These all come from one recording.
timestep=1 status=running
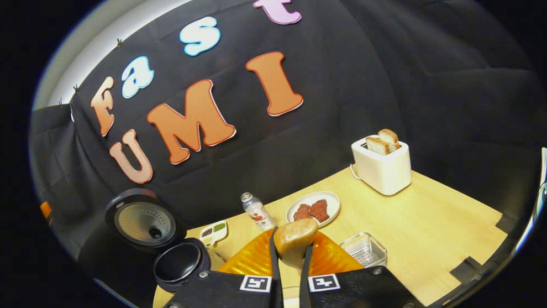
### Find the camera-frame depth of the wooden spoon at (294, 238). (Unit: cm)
10.3 cm.

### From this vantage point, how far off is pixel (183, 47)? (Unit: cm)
56.2 cm.

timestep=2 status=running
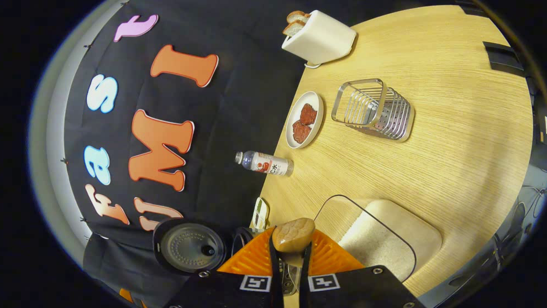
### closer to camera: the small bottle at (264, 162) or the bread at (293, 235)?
The bread.

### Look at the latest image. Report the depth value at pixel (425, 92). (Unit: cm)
17.5 cm.

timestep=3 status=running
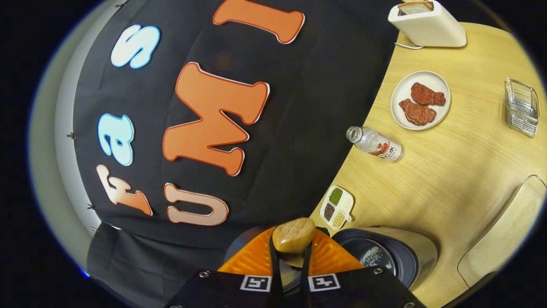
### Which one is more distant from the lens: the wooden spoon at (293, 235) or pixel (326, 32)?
Pixel (326, 32).

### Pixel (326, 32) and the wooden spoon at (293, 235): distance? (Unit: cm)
60.2 cm.

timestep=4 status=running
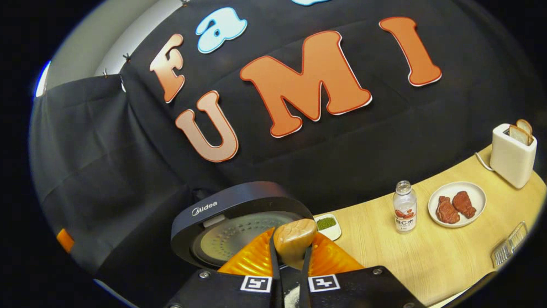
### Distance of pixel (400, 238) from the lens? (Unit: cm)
33.1 cm.

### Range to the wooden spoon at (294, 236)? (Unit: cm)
10.3 cm.

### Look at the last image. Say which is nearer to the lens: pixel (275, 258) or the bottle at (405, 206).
Pixel (275, 258).

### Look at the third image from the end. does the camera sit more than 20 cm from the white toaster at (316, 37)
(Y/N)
Y.

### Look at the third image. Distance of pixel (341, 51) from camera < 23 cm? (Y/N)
N.

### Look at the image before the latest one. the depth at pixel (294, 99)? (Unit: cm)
52.1 cm.

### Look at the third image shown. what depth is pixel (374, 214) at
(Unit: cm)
42.6 cm.

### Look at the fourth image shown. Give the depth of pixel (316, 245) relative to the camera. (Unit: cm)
10.4 cm.

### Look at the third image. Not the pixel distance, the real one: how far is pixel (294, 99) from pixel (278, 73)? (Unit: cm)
10.5 cm.

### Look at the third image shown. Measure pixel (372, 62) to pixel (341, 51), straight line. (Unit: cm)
12.9 cm.

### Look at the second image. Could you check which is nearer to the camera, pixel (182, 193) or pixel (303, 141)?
Pixel (303, 141).

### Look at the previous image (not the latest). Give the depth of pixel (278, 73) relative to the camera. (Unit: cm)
47.5 cm.

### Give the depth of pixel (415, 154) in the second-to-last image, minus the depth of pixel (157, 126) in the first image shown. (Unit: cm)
-31.4 cm.

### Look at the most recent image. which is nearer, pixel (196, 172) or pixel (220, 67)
Pixel (220, 67).

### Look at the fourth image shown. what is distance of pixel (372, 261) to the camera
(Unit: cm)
31.8 cm.

